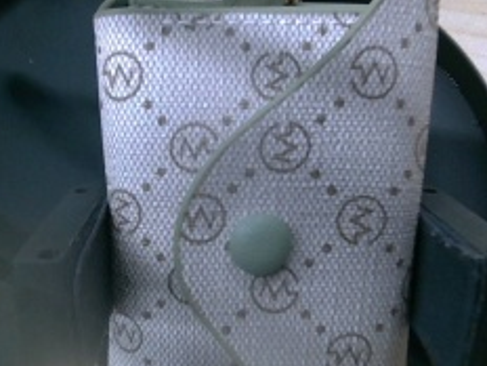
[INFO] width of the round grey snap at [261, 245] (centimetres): 1.0
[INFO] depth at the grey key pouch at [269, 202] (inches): 3.0
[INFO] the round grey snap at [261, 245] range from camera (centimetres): 7.6
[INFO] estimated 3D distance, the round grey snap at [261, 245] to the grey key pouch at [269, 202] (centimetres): 0.7
